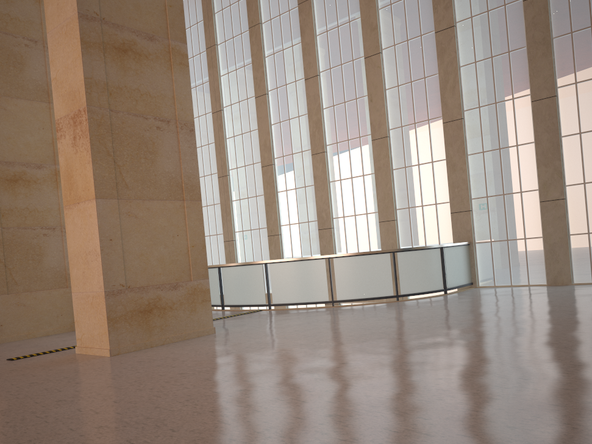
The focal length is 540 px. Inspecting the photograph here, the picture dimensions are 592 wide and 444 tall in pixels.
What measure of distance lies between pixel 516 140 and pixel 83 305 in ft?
50.7

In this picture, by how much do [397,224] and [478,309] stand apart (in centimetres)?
886

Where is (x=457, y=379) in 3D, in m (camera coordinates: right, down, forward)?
(2.19, 2.13, 7.15)

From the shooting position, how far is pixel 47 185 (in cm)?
1802

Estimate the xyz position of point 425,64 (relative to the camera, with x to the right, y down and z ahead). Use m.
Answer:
(5.13, -6.21, 21.88)

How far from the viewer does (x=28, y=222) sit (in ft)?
57.1

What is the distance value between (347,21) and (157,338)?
17.2 m

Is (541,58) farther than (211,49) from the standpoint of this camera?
No

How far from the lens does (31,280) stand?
17.2 m

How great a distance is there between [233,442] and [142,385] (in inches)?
143

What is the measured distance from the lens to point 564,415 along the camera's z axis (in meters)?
5.37

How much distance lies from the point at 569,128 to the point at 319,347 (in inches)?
513

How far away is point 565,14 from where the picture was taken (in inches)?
730

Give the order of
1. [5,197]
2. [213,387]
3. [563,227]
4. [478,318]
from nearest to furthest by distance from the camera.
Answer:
[213,387] < [478,318] < [5,197] < [563,227]

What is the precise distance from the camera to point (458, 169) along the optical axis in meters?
20.8

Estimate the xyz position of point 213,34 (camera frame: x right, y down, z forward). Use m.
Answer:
(-4.40, -9.99, 29.70)

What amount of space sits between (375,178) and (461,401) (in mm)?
17566

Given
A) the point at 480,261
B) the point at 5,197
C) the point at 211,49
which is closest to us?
the point at 5,197

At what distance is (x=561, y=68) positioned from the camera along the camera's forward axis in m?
18.6

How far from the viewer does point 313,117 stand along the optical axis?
2536 centimetres

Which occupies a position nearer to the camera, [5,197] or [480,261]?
[5,197]

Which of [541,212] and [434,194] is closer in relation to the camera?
[541,212]

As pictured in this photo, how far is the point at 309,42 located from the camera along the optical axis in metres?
25.5
